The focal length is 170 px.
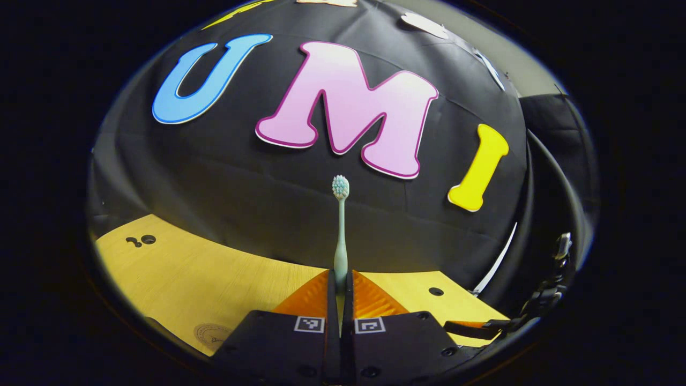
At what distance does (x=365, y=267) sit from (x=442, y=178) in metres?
0.347

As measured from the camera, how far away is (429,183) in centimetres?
38.4

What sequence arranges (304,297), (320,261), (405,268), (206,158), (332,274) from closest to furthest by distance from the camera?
(304,297), (332,274), (206,158), (320,261), (405,268)

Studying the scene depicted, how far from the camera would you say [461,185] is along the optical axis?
39.9 cm

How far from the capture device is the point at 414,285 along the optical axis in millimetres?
426

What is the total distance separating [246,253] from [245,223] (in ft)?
0.380

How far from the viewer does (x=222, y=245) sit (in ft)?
1.228

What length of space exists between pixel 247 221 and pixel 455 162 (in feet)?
1.796

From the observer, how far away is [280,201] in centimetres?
34.3

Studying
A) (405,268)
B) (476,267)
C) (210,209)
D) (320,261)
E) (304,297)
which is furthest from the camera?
(476,267)

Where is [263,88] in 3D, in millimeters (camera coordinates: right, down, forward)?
(-159, -250, 254)

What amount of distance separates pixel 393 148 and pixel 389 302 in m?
0.330

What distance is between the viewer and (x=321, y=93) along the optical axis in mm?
281

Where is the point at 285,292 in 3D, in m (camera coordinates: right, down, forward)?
(-0.121, 0.229, 0.300)

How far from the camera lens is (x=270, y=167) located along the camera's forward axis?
0.315 m

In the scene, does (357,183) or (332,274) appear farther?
(357,183)

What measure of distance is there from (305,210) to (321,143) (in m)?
0.160

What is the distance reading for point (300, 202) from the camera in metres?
0.352

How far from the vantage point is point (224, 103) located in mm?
242

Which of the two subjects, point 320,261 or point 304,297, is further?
point 320,261

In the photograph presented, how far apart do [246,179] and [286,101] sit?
197mm

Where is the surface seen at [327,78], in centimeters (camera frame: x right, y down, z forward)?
(-3.2, -27.8, 27.0)

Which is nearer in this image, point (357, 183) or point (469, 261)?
point (357, 183)
